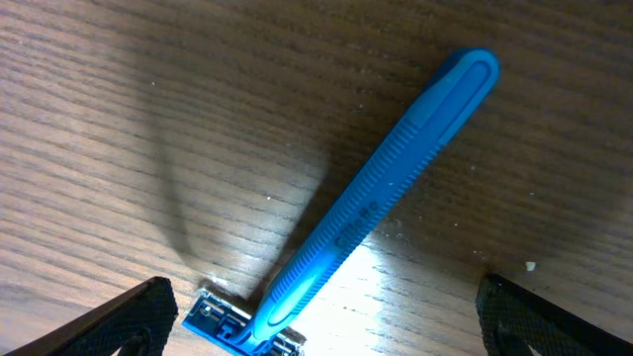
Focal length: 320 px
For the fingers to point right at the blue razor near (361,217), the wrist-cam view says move up.
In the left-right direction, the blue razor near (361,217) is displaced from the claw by 11 mm to the right.
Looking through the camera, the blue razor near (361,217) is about 79 mm away.
